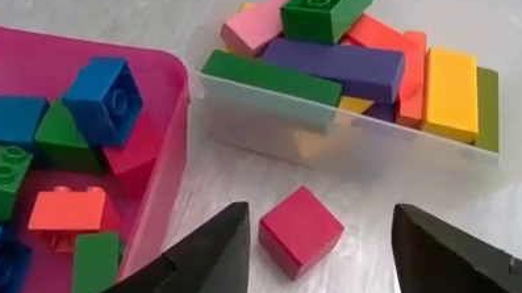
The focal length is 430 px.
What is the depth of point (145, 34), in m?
0.307
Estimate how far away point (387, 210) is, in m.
0.247
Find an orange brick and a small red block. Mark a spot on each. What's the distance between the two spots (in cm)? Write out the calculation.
Orange brick: pixel (71, 213), depth ≈ 19.9 cm
Small red block: pixel (301, 229), depth ≈ 20.8 cm
Gap in the image plane ≈ 10.7 cm
Depth gap = 20.8 − 19.9 = 0.9 cm
Distance = √(gap in the image plane² + depth gap²) = √(10.7² + 0.9²) = 10.7 cm
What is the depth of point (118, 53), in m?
0.210
